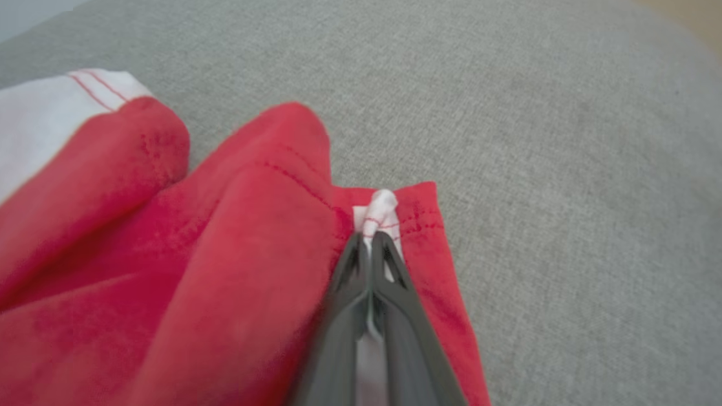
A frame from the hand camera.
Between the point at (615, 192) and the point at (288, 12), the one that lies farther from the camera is the point at (288, 12).
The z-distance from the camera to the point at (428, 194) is 10.2 centimetres.
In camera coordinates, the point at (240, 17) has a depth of 17.1 centimetres.
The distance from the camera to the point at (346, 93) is 13.7 centimetres.
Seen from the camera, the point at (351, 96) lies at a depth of 13.6 centimetres.
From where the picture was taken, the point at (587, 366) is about 8.7 centimetres away.
